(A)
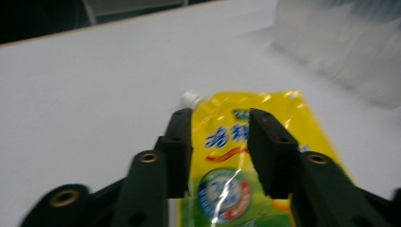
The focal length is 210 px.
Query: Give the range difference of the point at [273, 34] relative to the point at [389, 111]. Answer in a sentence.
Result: The point at [273, 34] sits 9.2 cm further back.
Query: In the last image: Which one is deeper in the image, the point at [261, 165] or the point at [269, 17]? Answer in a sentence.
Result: I'd go with the point at [269, 17].
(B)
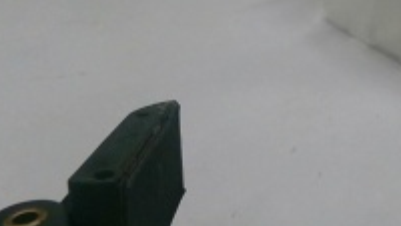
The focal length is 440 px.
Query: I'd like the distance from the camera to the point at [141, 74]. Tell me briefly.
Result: Maybe 30.6 cm.
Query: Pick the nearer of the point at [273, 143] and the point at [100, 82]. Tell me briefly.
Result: The point at [273, 143], by the look of it.
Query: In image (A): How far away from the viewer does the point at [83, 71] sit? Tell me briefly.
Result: Roughly 29.7 cm from the viewpoint.
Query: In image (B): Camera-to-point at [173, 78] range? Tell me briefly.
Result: About 30.0 cm.
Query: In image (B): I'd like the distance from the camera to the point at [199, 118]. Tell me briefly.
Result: 26.8 cm, roughly.
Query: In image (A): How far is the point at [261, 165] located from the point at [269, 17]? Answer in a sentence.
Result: It comes to 45.8 cm.
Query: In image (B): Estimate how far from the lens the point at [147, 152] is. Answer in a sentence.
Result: It's roughly 8.3 cm from the lens.
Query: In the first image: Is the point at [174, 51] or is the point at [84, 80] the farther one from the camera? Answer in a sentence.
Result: The farther one is the point at [174, 51].
